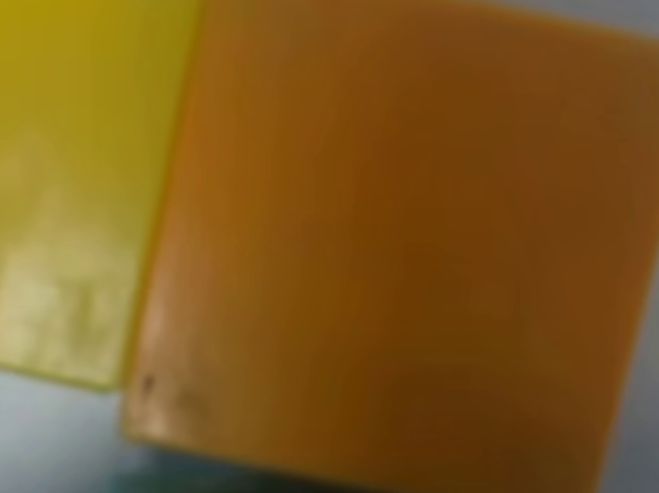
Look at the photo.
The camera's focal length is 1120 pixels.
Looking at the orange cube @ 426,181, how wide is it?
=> 1.6 inches
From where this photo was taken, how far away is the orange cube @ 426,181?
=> 3.7 inches
